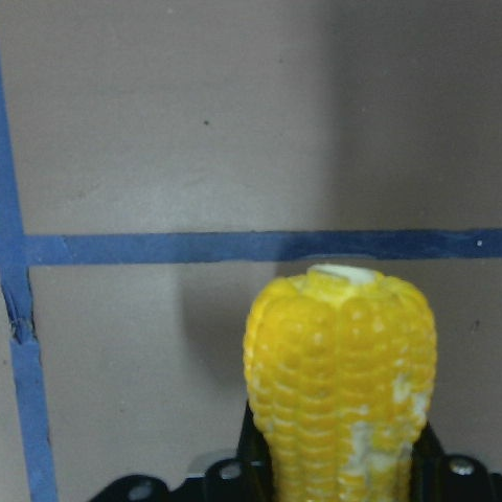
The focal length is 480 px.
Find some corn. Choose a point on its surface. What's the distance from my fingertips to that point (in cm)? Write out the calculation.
Where the fingertips would meet: at (330, 426), depth: about 16.0 cm
Corn: at (339, 342), depth: about 11.1 cm
Ahead = object depth - fingertip depth = 11.1 - 16.0 = -4.9 cm
Right of the fingertips: about -0.2 cm
Down from the fingertips: about -3.7 cm
Distance = sqrt(ahead^2 + right^2 + down^2) = sqrt((-4.9)^2 + (-0.2)^2 + (-3.7)^2) = 6.1 cm
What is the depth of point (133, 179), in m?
0.153
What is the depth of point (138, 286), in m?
0.161
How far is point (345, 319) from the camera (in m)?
0.113
